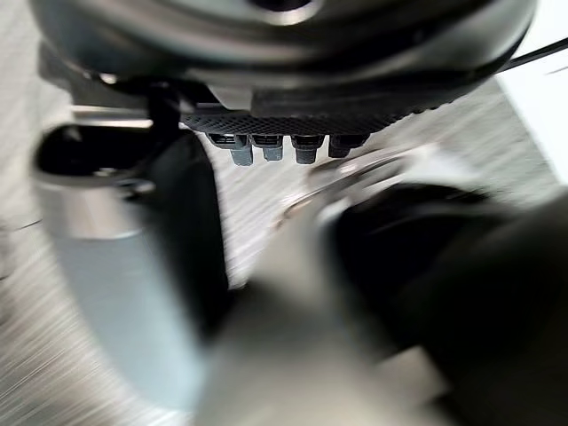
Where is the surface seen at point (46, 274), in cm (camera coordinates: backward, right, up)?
(-76.7, -69.6, -16.6)

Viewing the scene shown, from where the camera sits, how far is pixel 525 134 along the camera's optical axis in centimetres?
52.8

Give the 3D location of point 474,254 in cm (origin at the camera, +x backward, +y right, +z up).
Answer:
(-7.7, 5.4, -1.1)

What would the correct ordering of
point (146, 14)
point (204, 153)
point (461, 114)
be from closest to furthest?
point (146, 14) < point (204, 153) < point (461, 114)

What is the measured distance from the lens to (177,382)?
0.207 feet

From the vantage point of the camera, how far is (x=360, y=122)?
0.069 m

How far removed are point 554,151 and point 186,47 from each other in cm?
71.2

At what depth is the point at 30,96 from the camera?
63.4 centimetres

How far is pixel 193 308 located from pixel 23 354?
4.122ft

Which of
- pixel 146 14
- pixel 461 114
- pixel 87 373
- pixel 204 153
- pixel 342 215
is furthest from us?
pixel 87 373

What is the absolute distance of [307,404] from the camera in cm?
5.3

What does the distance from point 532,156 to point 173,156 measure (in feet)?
2.351

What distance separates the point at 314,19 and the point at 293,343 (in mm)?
63

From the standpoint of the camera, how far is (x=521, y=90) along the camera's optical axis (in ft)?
1.577

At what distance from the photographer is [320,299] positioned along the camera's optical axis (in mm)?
84

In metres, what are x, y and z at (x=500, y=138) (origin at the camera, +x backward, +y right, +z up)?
(-0.536, 0.429, 0.157)

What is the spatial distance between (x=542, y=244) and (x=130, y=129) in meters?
0.098

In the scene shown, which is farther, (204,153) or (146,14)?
(204,153)

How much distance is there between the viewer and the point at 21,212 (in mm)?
723

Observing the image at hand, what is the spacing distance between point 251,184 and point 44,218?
1.874 feet

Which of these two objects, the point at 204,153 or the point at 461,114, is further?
the point at 461,114

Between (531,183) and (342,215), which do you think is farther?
(531,183)

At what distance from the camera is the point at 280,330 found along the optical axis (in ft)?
0.210
